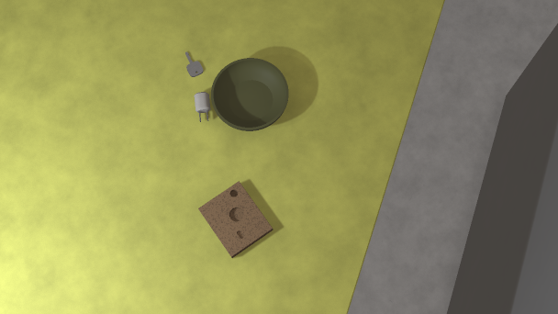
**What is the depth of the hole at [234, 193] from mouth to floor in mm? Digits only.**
9

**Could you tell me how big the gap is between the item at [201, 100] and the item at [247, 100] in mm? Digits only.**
11

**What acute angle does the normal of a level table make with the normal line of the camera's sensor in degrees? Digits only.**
18

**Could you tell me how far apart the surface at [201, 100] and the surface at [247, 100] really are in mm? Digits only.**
78

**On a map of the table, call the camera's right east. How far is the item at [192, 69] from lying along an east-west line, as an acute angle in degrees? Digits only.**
63

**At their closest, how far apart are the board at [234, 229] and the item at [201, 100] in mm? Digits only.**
120

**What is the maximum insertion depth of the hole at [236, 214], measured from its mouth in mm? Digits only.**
7

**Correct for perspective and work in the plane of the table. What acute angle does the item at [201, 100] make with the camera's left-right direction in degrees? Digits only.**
83

